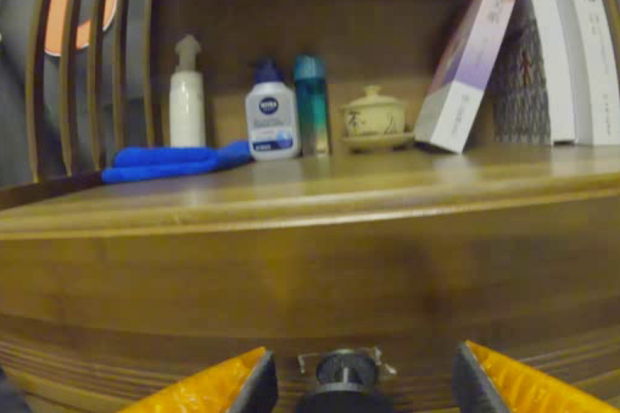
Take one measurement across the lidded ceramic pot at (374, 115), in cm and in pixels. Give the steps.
Actual span ≈ 7.5 cm
Edge pixels: (343, 123), (407, 112)
Apparent span = √((407 - 343)² + (123 - 112)²) = 65 px
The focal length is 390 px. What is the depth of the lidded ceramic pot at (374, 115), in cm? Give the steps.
Distance from the camera = focal length · actual span / apparent span = 390 · 7.5 / 65 = 45.0 cm
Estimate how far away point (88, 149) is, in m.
0.35
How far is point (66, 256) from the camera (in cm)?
16.0
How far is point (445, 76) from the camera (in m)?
0.39
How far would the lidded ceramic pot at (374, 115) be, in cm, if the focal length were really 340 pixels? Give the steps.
Distance from the camera = focal length · actual span / apparent span = 340 · 7.5 / 65 = 39.2 cm
